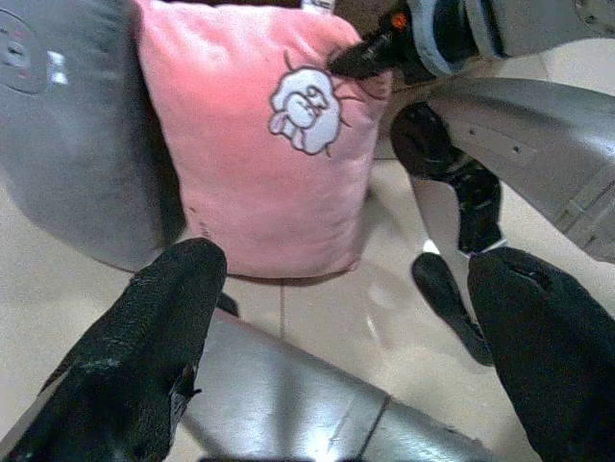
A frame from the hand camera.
> Tell me whether the point at (169, 241) is closer to the camera than the point at (431, 27). Write 1 for yes and 0 for no.
0
> The point at (404, 442) or the point at (442, 331): which one is farther away from the camera?
the point at (442, 331)
> What's the depth of the point at (361, 435) in this frame? I need it in mm.
160 millimetres
> Could you estimate how far the point at (10, 177) is from the camera? I need it in mm.
488 millimetres
> I want to know how far the point at (455, 35) is from the camera. I need it in mm.
284 millimetres
> How far from the point at (455, 35) is the point at (10, 177)? I need it in mm.
533 millimetres
> Judging from the image, how far is the point at (442, 331) from the point at (431, 27)? I need it in mm.
505 millimetres
